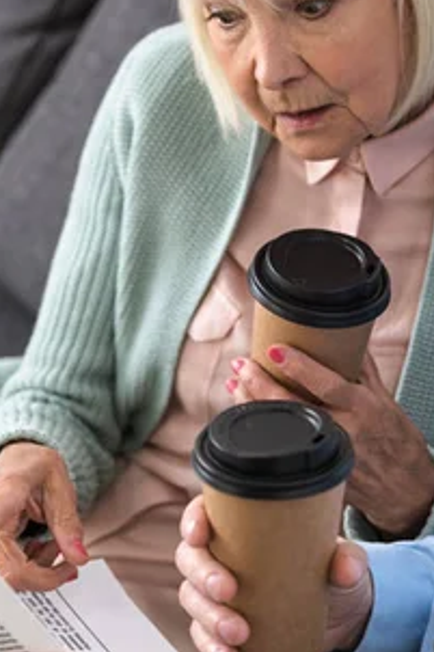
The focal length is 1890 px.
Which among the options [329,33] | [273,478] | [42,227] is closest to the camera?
[273,478]

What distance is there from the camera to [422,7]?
159 centimetres

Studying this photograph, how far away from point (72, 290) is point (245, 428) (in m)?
0.60

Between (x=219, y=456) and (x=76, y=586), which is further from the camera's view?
(x=76, y=586)

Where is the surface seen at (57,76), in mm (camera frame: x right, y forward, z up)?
(-204, 2408, 318)

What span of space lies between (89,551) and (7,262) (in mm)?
605

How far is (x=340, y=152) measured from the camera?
1654mm

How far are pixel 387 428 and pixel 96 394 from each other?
0.38 meters

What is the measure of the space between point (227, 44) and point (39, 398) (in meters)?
0.40

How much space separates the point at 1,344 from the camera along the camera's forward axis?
2.32 meters

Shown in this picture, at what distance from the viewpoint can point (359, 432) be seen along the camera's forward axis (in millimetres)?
1516

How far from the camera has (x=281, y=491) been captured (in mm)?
1207

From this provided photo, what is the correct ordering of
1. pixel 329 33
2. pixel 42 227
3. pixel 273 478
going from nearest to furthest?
pixel 273 478, pixel 329 33, pixel 42 227

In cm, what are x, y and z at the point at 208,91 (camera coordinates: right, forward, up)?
(-1, 179, 22)

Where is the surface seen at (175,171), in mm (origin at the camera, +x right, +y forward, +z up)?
(-39, 1780, 145)

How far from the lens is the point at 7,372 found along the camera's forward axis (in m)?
2.10

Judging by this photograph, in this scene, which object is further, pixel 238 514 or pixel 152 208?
pixel 152 208

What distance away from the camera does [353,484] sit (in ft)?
5.27

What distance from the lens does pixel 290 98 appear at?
1.61 m

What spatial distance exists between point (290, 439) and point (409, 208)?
53 centimetres

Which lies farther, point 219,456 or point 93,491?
point 93,491

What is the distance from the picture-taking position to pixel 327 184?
1738 mm

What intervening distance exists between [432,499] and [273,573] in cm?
39
